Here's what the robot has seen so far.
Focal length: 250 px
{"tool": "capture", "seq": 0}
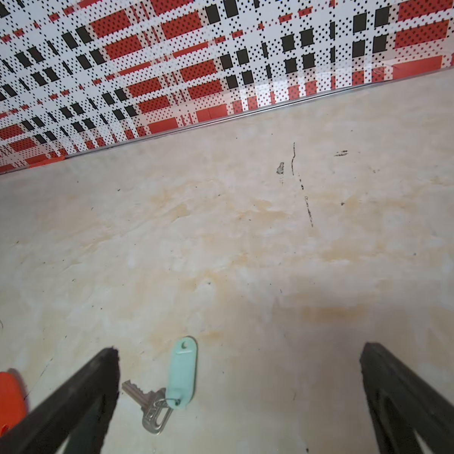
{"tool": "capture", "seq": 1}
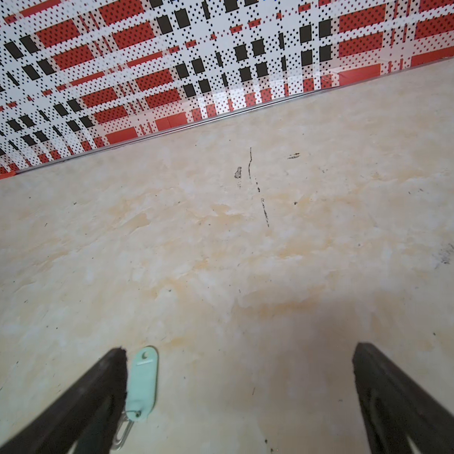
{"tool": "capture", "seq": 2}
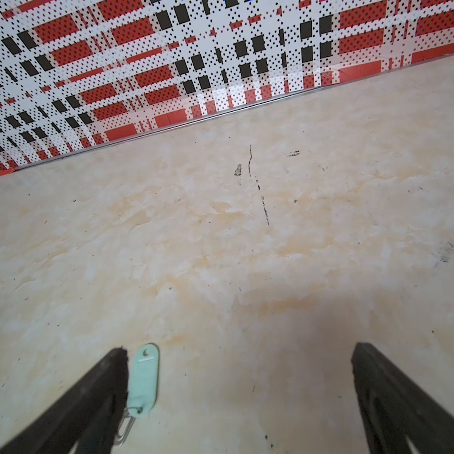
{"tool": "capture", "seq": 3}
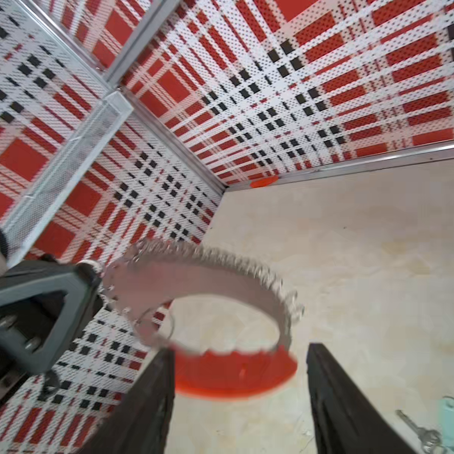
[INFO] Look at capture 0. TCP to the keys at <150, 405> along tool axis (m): 0.06
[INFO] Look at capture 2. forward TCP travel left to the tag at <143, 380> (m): 0.07
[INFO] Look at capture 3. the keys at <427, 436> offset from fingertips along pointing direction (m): 0.09
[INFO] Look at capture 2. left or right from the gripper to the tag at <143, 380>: left
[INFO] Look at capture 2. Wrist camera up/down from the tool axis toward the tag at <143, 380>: down
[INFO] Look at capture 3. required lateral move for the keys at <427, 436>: right
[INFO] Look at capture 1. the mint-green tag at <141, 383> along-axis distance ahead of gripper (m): 0.07
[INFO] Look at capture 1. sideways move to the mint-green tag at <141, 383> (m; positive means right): -0.08
